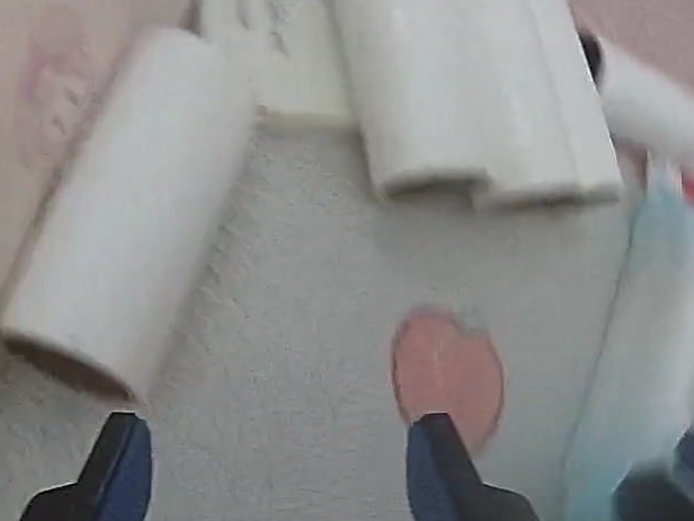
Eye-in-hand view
From the image, the width of the white paper roll at (112, 270) is estimated at 4.7 centimetres.
The physical length of the white paper roll at (112, 270) comes to roughly 10.9 centimetres.
